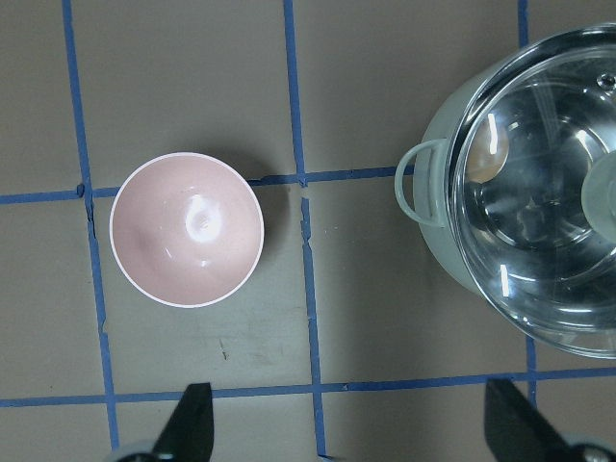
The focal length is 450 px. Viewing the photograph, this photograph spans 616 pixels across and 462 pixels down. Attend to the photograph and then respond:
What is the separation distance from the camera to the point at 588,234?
436 millimetres

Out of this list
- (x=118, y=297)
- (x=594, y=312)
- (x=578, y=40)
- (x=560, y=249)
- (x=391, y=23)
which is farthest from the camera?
(x=118, y=297)

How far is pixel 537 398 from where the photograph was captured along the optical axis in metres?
0.495

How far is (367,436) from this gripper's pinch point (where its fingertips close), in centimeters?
39.1

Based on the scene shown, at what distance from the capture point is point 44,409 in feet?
1.701

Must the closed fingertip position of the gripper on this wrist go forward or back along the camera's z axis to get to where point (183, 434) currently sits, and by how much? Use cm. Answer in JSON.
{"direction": "back", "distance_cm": 4.5}

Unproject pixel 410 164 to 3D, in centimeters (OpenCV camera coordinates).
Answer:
(10.5, -7.2, 47.0)

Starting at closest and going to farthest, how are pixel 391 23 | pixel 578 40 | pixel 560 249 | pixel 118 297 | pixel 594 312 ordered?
pixel 578 40, pixel 594 312, pixel 560 249, pixel 391 23, pixel 118 297

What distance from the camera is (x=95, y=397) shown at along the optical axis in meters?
0.515

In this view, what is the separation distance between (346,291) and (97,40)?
382mm

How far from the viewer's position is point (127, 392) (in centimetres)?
51.3

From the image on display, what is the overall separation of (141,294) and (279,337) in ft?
0.537

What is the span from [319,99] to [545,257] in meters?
0.279

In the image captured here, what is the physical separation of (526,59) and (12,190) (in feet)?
1.736

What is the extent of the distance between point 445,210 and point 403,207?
0.033 m

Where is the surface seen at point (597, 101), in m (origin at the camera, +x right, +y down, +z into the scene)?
(0.258, -0.118, 0.400)

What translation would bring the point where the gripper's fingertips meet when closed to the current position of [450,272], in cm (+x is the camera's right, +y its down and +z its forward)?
(11.8, -2.0, 25.4)

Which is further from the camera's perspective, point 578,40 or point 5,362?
point 5,362

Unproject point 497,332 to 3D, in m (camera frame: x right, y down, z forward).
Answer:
(0.205, 0.110, 0.490)

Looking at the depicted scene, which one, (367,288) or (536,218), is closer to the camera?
(536,218)

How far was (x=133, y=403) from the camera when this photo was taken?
514 millimetres

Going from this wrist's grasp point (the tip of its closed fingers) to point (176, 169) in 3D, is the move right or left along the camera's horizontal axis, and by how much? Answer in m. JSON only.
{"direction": "left", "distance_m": 0.142}

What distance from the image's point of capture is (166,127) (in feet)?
1.596

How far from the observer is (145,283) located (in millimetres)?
440

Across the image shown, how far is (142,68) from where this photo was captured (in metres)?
0.481

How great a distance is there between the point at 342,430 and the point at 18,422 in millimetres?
379

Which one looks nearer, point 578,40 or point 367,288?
point 578,40
